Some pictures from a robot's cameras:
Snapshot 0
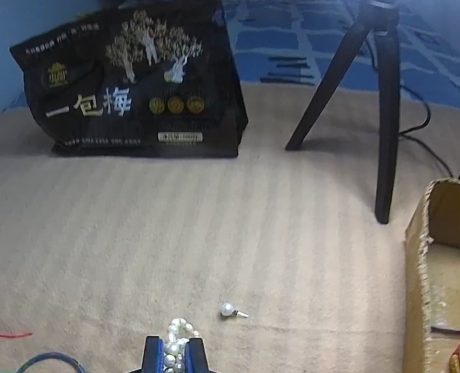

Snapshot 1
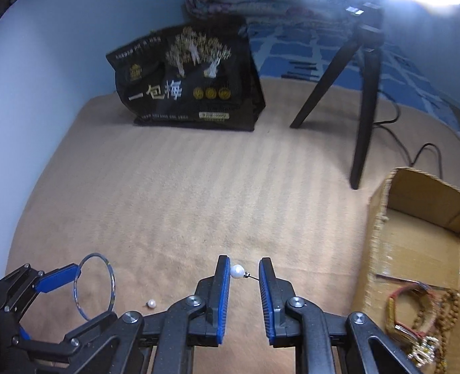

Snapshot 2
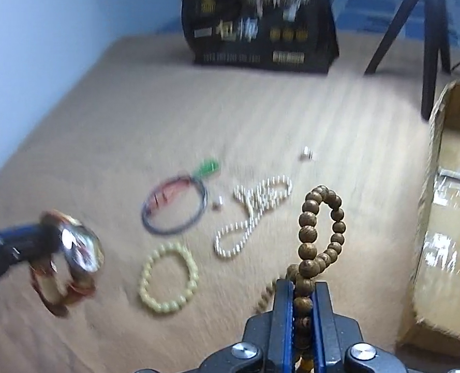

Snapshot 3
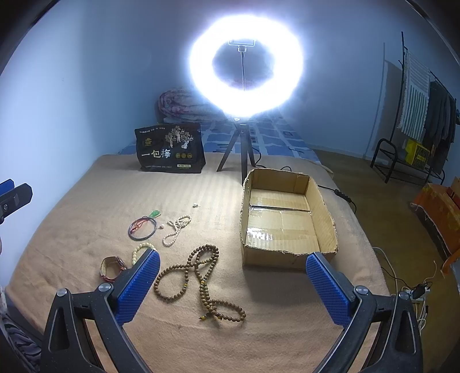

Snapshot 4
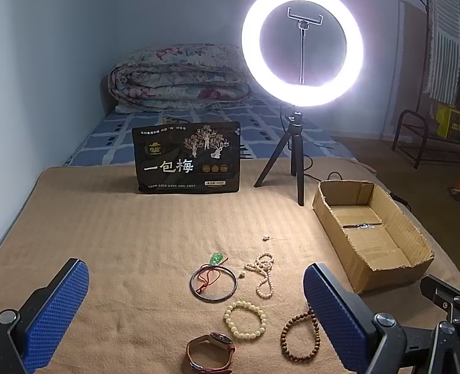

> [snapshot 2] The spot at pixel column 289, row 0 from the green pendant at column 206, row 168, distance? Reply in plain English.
Just about 0.254 m.
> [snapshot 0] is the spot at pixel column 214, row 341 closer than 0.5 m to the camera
yes
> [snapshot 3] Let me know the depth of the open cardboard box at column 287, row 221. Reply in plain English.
Close to 0.388 m.
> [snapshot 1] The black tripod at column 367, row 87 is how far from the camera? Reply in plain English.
The depth is 0.151 m.
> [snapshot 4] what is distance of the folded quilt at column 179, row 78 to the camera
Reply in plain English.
1.155 m from the camera.
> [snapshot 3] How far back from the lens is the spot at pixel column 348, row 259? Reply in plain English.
Its depth is about 0.304 m.
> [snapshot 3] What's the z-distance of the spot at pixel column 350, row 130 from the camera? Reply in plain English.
It's 1.558 m away.
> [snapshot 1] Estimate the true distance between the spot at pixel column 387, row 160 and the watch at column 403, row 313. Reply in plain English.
About 0.194 m, straight-line.
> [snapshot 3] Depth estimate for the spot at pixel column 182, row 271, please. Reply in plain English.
Approximately 0.291 m.
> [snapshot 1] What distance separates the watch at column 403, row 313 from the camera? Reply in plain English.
It's roughly 0.113 m from the lens.
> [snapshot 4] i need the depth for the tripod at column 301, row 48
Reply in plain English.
About 0.458 m from the camera.
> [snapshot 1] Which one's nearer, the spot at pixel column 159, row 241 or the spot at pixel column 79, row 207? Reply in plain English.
The spot at pixel column 159, row 241 is nearer the lens.
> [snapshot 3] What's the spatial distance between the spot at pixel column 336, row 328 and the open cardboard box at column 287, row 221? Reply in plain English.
The distance is about 0.257 m.
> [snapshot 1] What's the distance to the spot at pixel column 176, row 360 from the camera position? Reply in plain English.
0.043 m or so.
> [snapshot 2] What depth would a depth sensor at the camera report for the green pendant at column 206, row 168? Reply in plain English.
0.341 m or so.
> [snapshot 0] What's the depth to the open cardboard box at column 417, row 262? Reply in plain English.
0.174 m.
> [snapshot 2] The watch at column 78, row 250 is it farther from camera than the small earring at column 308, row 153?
no
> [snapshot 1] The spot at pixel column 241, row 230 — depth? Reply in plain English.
Approximately 0.204 m.
